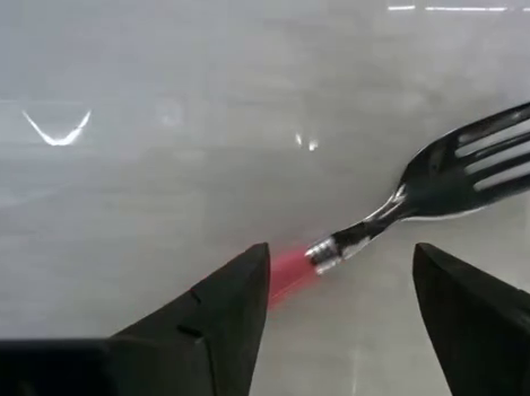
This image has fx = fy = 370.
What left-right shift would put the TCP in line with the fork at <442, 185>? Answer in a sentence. Taken left-right from the claw, the fork at <442, 185> is located 3.3 cm right.
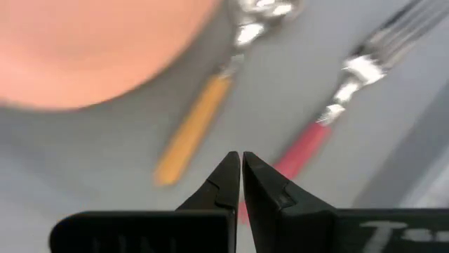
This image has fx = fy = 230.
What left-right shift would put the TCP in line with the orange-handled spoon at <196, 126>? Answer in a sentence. Taken left-right from the claw, the orange-handled spoon at <196, 126> is located 3.2 cm left.
